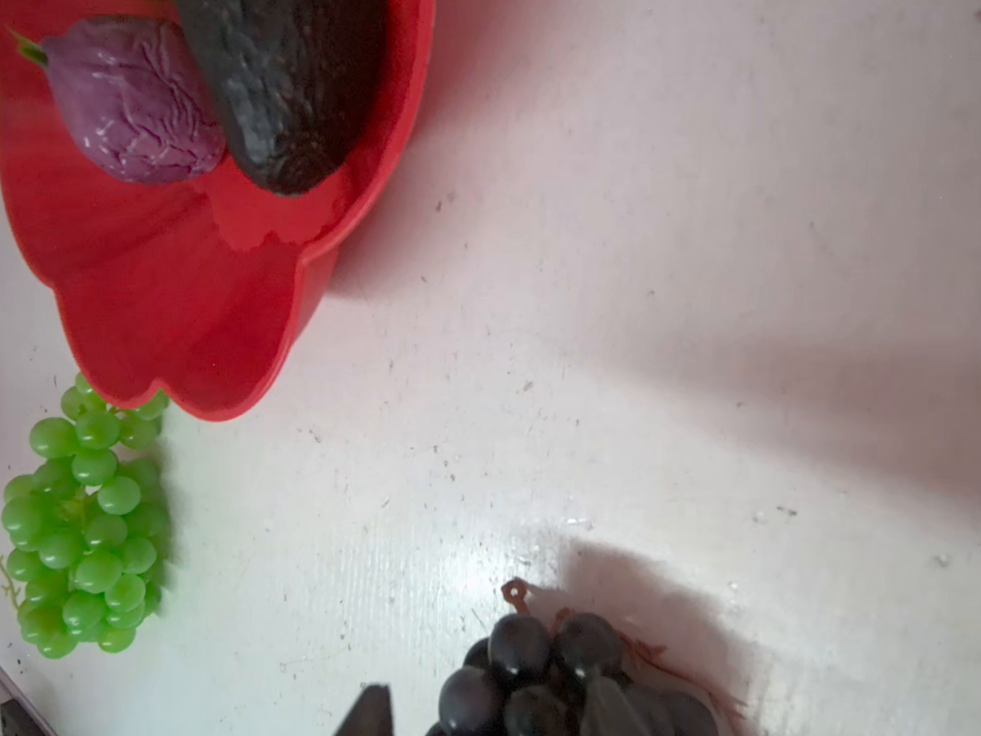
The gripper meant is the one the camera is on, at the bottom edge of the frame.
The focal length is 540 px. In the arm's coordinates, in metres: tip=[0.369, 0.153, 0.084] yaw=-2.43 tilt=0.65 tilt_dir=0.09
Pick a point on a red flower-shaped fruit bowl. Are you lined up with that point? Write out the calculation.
Red flower-shaped fruit bowl: at (186, 272)
Going straight down, the gripper lands at: (631, 570)
Offset right in the image: about -0.201 m
Offset up in the image: about 0.089 m
Image right, in the arm's axes = (cos(yaw), sin(yaw)) = (cos(-2.43), sin(-2.43)) = (-0.757, -0.653)
Image up, in the arm's axes = (-sin(yaw), cos(yaw)) = (0.653, -0.757)
Move = offset right * image right + offset up * image up = -0.201 * (-0.757, -0.653) + 0.089 * (0.653, -0.757) = (0.210, 0.064) m
Goal = tip + move = (0.369, 0.153) + (0.210, 0.064) = (0.579, 0.217) m
Distance to move = sqrt(0.210^2 + 0.064^2) = 0.220 m
Lined up (within 0.02 m)? 0.220 >= 0.02, so no
